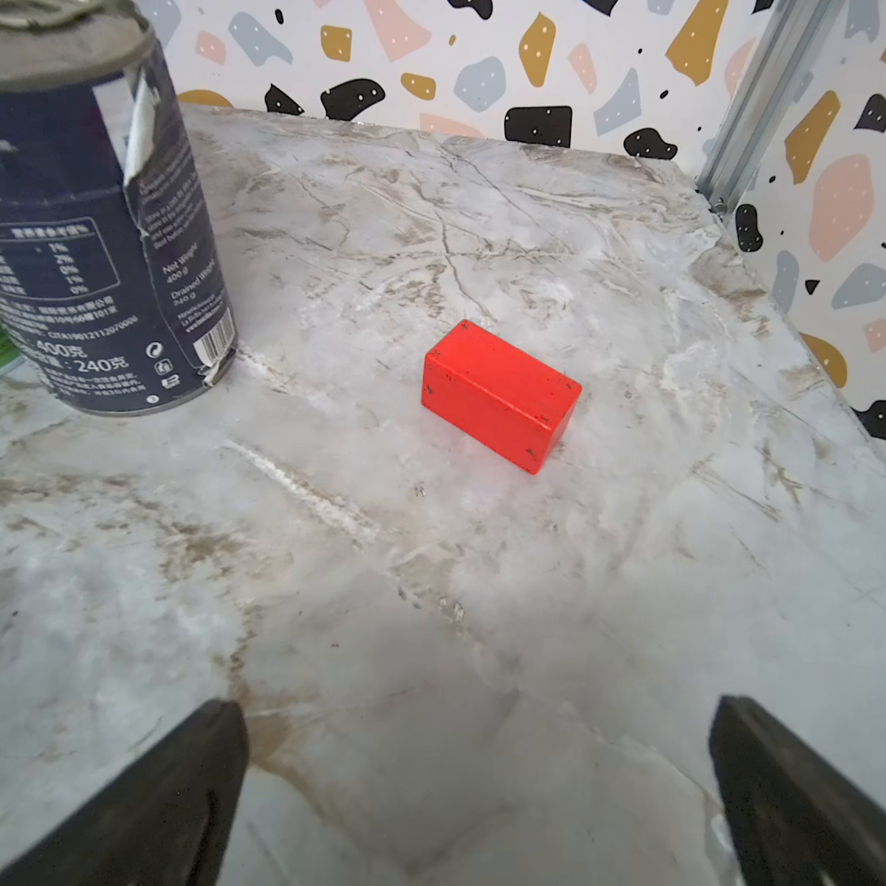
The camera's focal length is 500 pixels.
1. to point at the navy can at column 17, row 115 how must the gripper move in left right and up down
Shift 11.2 centimetres left and 9.9 centimetres up.
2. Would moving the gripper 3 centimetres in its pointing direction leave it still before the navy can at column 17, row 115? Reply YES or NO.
YES
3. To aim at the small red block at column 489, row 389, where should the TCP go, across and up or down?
Move 0.1 centimetres right and 1.9 centimetres up.
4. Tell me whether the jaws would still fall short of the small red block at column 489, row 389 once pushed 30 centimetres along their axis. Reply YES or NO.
NO
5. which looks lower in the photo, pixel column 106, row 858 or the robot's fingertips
Pixel column 106, row 858 is lower in the photo.
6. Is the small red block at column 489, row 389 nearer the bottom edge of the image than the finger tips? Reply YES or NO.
NO.
